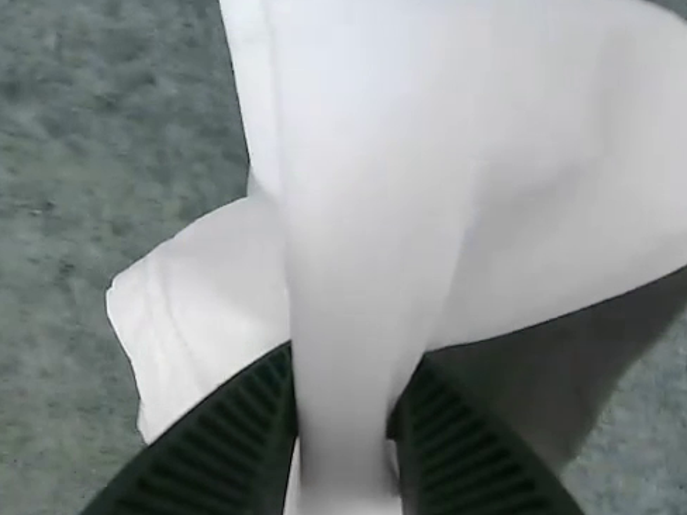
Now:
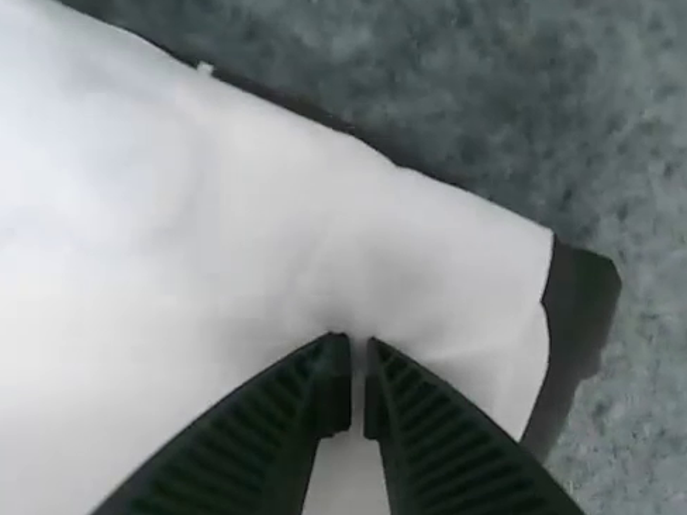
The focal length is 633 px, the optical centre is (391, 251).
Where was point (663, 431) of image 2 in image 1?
out of view
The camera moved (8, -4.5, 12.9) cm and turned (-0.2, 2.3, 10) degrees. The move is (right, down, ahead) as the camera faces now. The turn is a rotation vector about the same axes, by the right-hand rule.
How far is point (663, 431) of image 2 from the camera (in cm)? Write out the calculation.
In image 1: out of view, so can't triangulate
Estimated depth ≈ 16.7 cm
